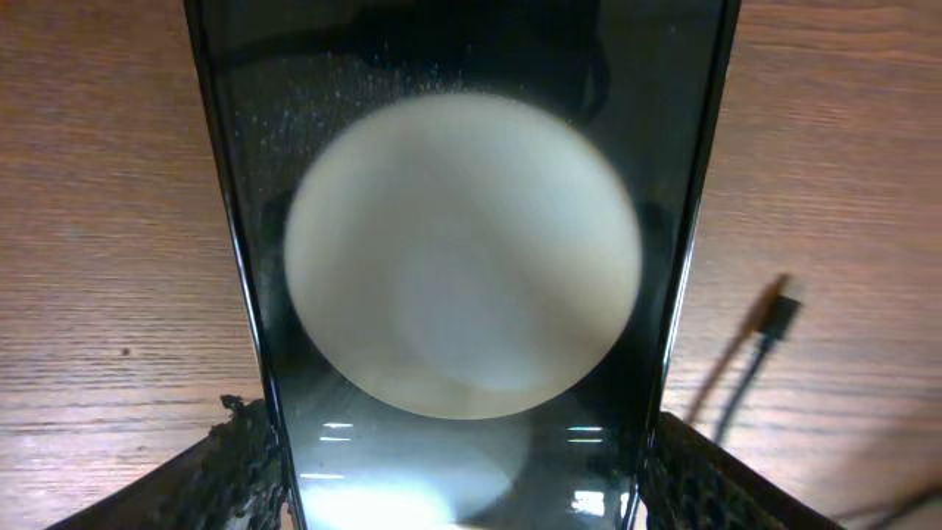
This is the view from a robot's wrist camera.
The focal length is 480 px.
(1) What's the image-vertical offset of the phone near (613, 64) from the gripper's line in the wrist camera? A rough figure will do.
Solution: Up by 0.07 m.
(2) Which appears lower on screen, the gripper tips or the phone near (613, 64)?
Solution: The gripper tips.
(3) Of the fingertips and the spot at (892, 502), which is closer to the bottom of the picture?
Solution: The spot at (892, 502).
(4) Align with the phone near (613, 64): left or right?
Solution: Right.
